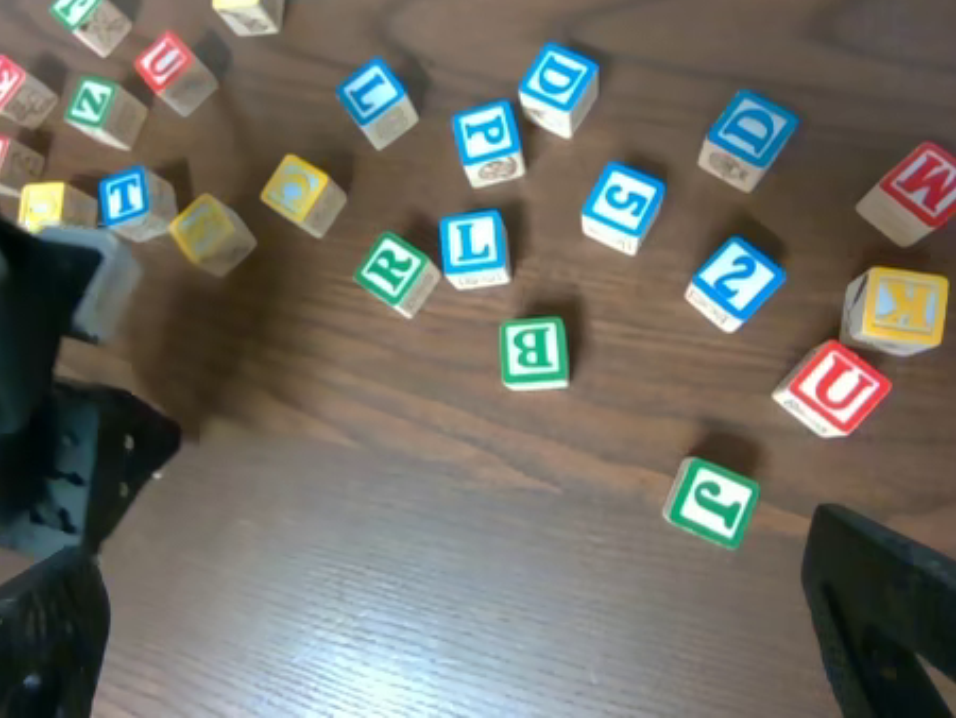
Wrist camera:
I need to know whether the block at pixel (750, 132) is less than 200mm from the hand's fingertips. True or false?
False
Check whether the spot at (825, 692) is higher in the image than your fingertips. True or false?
False
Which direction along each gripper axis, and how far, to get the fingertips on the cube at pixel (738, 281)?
Right: 136mm / down: 36mm / forward: 218mm
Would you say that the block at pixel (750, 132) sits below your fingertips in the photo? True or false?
False
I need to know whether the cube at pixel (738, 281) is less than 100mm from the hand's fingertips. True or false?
False
